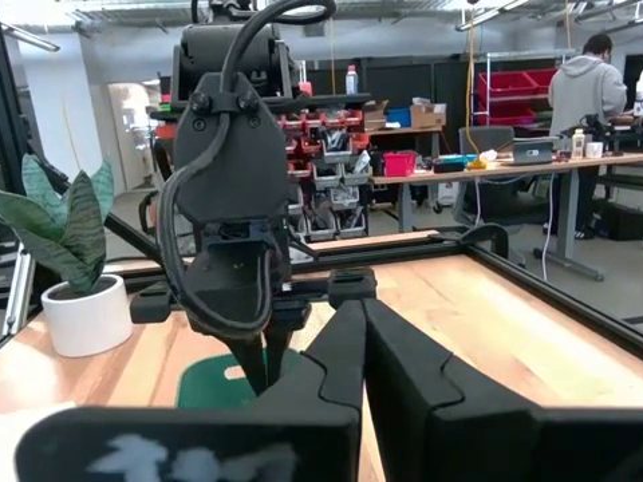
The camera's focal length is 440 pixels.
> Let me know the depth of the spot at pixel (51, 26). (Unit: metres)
4.701 m
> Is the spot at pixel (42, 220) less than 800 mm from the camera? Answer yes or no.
yes
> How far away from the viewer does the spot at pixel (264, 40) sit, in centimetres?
27.7 cm
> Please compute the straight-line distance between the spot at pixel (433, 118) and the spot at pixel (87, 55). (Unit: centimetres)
387.2 cm
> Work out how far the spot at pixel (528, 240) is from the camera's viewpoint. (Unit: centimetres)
370.8 cm
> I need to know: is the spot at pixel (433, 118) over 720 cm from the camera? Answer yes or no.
no
